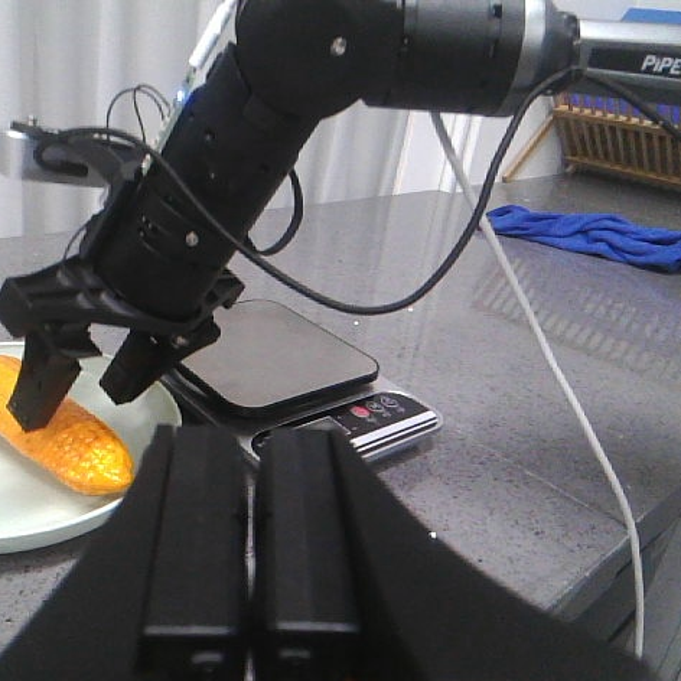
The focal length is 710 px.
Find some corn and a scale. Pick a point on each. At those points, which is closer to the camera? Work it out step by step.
Corn: at (77, 447), depth ~ 37.2 cm
Scale: at (276, 371), depth ~ 47.4 cm
Compare the depths: 37.2 < 47.4
Closer to the camera: corn
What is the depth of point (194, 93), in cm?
32.1
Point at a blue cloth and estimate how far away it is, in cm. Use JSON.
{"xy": [609, 237], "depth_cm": 93.6}
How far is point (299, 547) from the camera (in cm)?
8.7
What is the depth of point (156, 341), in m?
0.385
